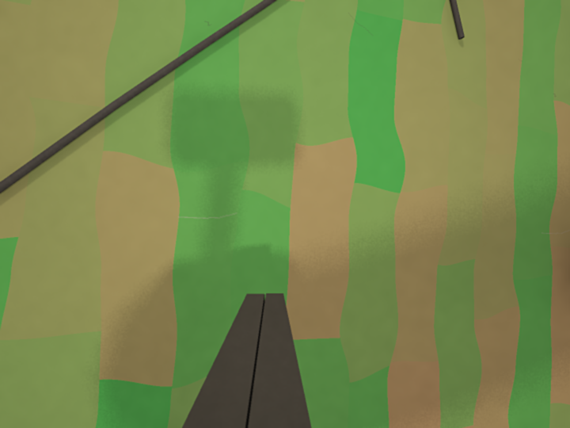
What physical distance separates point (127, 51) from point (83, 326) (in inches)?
6.13

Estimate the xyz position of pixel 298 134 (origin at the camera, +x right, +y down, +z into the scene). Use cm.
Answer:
(0.9, -5.2, 19.7)

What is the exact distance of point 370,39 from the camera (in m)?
0.212

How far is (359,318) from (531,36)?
0.895 feet

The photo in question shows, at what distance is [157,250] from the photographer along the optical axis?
0.174 meters

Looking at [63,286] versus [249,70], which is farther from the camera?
[249,70]

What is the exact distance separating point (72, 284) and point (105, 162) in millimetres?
69

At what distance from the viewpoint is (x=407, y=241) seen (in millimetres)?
218

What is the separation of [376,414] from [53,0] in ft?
1.056

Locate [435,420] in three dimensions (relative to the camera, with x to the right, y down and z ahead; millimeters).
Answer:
(112, 153, 223)

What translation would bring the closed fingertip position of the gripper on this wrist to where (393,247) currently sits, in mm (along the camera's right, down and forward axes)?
(86, -15, 91)

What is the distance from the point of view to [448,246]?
0.745 ft

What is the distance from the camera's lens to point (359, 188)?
0.208m

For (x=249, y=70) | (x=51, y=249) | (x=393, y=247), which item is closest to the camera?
(x=51, y=249)

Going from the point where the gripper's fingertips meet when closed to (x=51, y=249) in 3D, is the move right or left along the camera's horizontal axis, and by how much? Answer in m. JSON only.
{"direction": "left", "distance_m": 0.117}

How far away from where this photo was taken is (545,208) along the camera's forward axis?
0.831 feet

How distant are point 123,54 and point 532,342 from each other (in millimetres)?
364

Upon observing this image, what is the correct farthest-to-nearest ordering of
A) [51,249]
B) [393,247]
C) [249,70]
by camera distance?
[393,247] > [249,70] > [51,249]

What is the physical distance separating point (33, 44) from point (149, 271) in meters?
0.136

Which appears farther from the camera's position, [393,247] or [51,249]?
[393,247]

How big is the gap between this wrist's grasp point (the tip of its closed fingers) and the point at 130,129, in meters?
0.128

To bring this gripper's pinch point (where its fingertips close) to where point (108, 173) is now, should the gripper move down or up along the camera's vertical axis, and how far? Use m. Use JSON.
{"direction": "up", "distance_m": 0.061}

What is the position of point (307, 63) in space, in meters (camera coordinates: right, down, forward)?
(0.015, -0.100, 0.199)

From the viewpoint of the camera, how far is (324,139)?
0.662 feet

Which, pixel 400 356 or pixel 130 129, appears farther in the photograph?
pixel 400 356

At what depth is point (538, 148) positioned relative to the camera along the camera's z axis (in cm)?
25.2

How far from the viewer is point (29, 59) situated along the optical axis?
0.159 m
